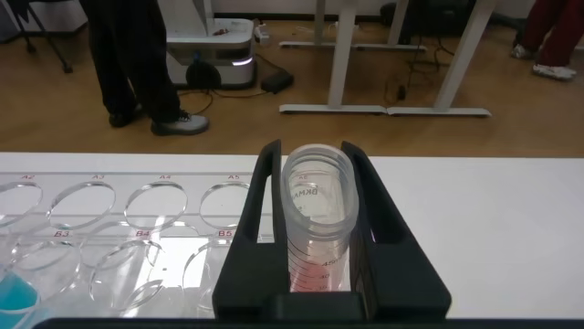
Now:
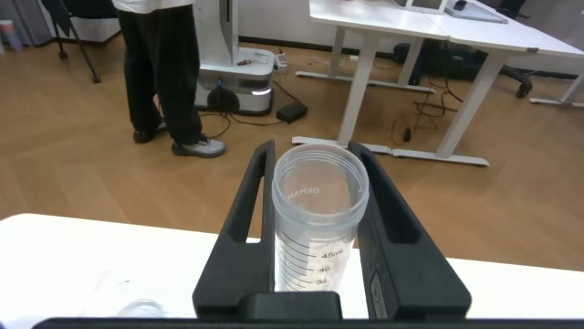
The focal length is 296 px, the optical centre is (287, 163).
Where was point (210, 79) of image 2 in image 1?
[186, 54]
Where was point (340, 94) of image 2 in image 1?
[327, 60]
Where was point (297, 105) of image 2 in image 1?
[281, 74]
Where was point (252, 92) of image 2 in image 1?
[232, 63]
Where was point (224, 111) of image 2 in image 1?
[205, 87]
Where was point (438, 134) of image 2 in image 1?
[433, 90]
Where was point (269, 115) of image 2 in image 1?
[254, 87]
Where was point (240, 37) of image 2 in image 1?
[216, 13]
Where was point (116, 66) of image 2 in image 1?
[87, 53]
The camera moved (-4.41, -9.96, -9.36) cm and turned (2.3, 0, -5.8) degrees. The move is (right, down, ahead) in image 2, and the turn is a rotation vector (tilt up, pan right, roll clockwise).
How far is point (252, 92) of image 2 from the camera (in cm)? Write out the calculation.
Same point in image 1: (232, 63)
Lens distortion: small
Without the rotation = (232, 63) rotated by (-2.3, 0, 5.8) degrees = (242, 71)
Parallax in y = 71 − 92 = -21 px
Pixels from centre = 71 − 163 = -92 px
Depth = (focal length × move down − pixels from centre × move ahead) / parallax = (296 × (-9.96) − (-92) × (-9.36)) / (-21) = (-2948.16 − 861.12) / (-21) = -3809.28 / (-21) = 181.4 cm
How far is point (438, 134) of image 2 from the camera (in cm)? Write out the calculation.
Same point in image 1: (433, 90)
Lens distortion: small
Without the rotation = (433, 90) rotated by (-2.3, 0, 5.8) degrees = (438, 117)
Parallax in y = 117 − 134 = -17 px
Pixels from centre = 117 − 163 = -46 px
Depth = (focal length × move down − pixels from centre × move ahead) / parallax = (296 × (-9.96) − (-46) × (-9.36)) / (-17) = (-2948.16 − 430.56) / (-17) = -3378.72 / (-17) = 198.7 cm
